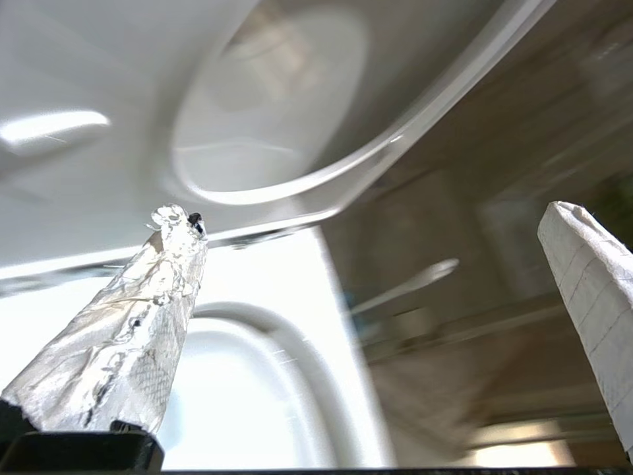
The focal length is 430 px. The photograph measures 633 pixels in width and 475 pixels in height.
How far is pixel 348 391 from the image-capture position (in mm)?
523

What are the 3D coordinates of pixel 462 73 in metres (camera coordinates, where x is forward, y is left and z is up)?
(0.373, -0.128, 0.144)

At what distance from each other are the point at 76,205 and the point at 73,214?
1.1cm

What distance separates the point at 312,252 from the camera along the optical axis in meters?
0.574

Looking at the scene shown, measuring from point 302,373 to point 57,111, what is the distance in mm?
424

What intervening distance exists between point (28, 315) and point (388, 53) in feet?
1.115

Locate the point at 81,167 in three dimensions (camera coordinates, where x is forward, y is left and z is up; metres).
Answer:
(0.245, 0.131, 0.039)

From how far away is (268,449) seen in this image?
1.818 feet

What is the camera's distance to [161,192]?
1.012 feet

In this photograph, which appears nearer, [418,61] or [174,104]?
[174,104]

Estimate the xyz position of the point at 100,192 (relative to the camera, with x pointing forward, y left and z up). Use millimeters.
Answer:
(274, 135, 28)

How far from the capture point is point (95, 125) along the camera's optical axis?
0.221 m

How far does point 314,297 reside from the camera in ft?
1.790

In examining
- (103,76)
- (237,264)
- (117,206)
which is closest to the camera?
(103,76)

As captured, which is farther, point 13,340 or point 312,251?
point 312,251

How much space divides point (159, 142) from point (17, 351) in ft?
0.644

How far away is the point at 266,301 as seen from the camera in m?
0.493

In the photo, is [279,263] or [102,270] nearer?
[102,270]

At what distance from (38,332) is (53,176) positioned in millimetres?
156

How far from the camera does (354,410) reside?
51.6 centimetres

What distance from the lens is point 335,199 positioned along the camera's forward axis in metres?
0.507

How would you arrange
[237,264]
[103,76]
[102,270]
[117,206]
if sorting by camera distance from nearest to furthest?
[103,76], [117,206], [102,270], [237,264]

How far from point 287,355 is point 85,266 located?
276 millimetres
